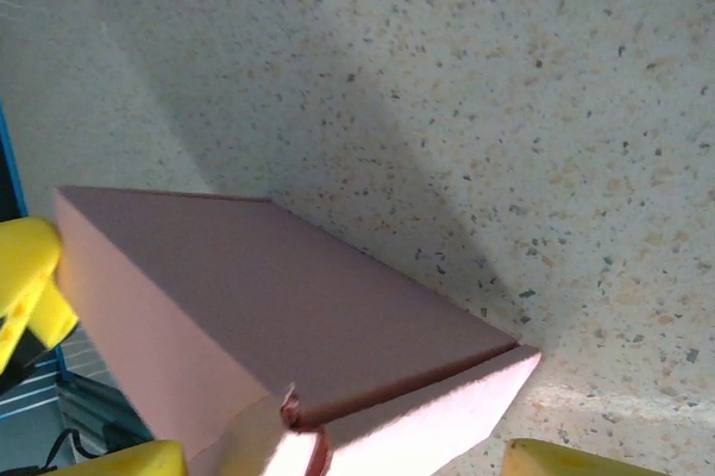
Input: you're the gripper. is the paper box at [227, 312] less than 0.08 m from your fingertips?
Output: Yes
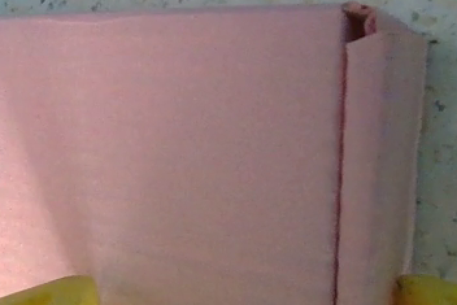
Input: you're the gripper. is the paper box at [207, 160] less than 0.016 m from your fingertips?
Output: No
